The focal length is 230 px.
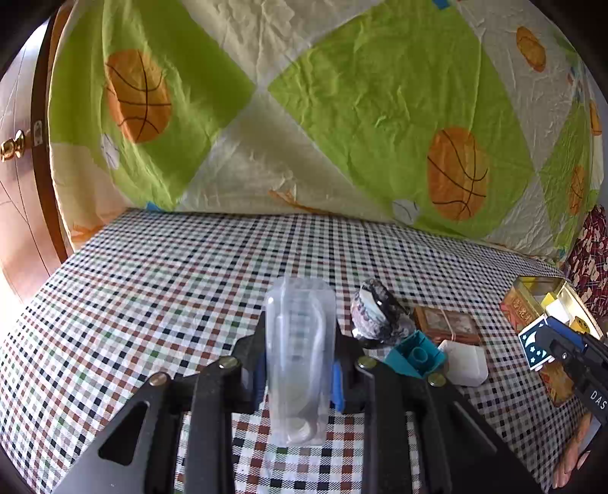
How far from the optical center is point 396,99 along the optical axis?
23.6 centimetres

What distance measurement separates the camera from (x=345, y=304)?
224 mm

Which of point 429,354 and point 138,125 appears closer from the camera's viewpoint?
point 429,354

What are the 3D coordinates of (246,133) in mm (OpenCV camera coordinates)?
(-70, -174, 283)

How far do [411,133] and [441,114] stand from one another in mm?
63

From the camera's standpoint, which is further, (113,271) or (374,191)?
(374,191)

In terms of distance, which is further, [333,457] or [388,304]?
[388,304]

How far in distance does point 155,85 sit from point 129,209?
23.6 cm

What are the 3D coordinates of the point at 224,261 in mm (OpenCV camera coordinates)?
(-84, 2, 260)

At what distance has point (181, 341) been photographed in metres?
0.165

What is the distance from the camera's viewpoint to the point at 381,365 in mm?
75

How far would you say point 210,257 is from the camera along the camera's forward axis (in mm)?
263

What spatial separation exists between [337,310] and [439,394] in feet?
0.531

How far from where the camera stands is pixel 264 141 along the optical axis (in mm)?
294

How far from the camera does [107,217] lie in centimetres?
34.9

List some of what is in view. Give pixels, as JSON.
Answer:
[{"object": "tin", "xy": [524, 304]}, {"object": "block", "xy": [534, 348]}, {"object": "clear plastic case", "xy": [300, 342]}]

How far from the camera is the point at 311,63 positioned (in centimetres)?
21.5

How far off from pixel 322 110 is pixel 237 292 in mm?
248
